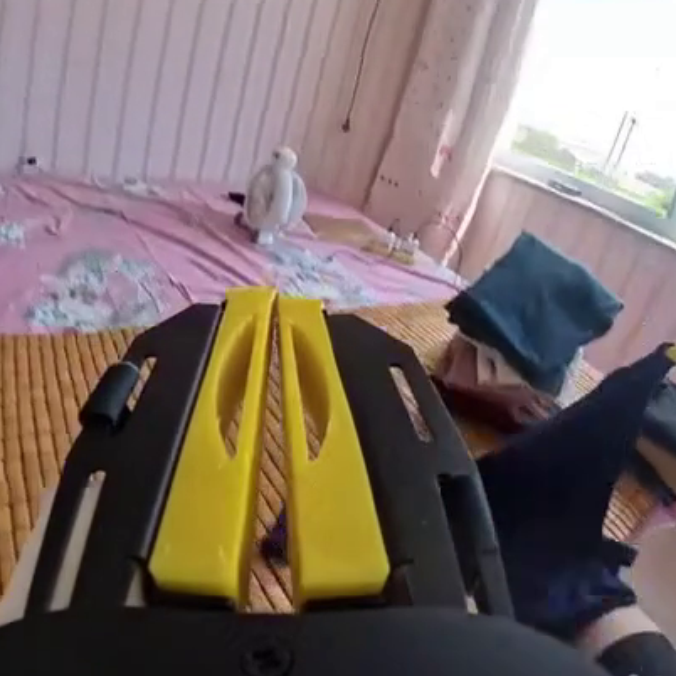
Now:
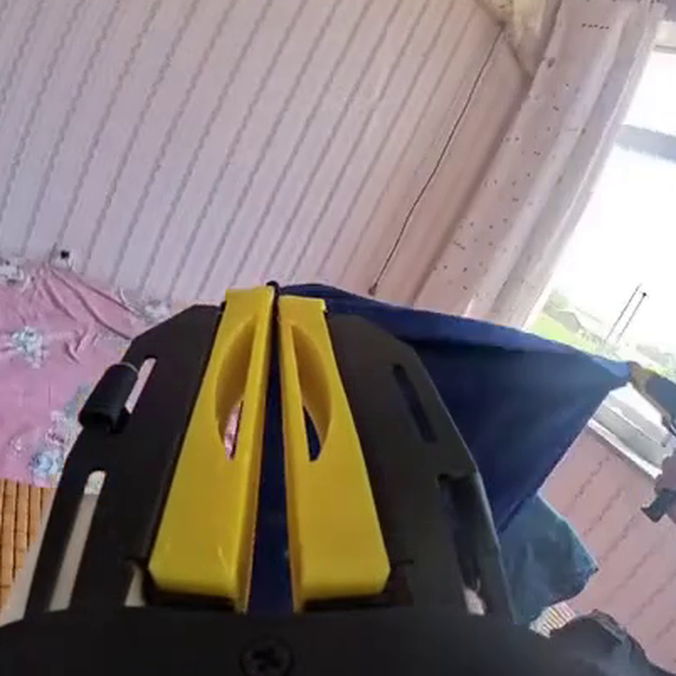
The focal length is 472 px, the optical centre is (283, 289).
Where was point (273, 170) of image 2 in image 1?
[214, 31]
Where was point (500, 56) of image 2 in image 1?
out of view
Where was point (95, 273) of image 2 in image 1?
[65, 168]
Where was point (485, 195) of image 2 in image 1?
[438, 15]
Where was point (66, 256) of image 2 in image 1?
[33, 162]
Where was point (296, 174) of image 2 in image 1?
[239, 29]
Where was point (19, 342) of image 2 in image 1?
[1, 234]
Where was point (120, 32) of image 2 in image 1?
out of view
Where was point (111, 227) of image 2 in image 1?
[71, 127]
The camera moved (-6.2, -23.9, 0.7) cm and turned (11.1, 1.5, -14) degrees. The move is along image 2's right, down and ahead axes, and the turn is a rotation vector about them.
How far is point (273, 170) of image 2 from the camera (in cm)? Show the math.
In image 1: (214, 31)
Lens distortion: too large to triangulate
Estimated depth ≈ 185.9 cm
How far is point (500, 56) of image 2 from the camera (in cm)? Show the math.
In image 1: out of view, so can't triangulate
Estimated depth ≈ 202.3 cm
